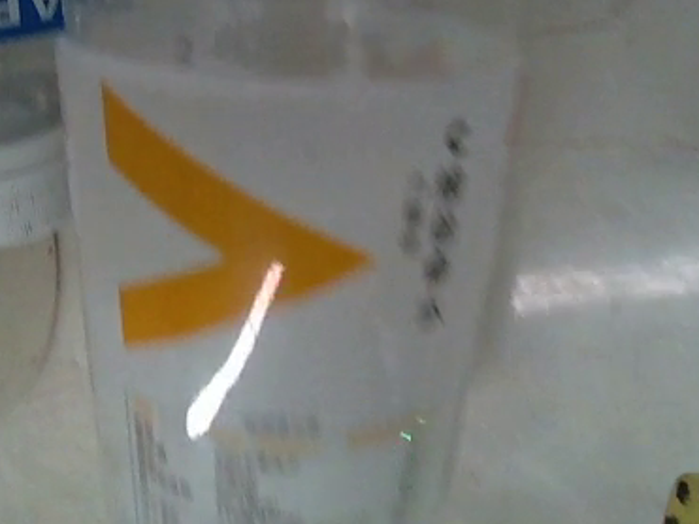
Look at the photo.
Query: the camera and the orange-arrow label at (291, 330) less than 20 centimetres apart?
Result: Yes
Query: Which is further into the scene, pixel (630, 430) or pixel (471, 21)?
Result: Pixel (630, 430)
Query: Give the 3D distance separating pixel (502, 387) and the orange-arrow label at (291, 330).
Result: 8.2 centimetres
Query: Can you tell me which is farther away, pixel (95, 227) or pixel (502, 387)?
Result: Pixel (502, 387)
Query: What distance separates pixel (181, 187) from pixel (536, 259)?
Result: 8.2 centimetres
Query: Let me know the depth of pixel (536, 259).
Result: 14.6 centimetres
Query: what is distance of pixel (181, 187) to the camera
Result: 8.5 centimetres
